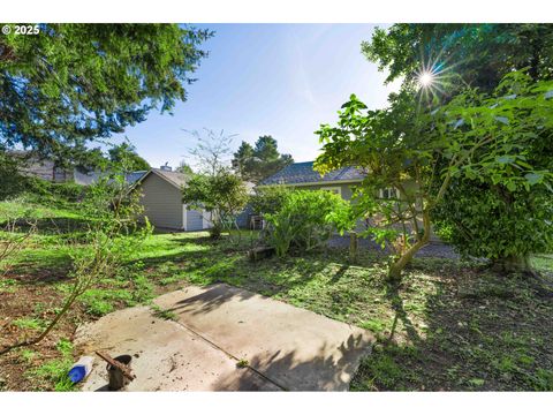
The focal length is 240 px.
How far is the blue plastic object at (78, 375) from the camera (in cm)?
177.1
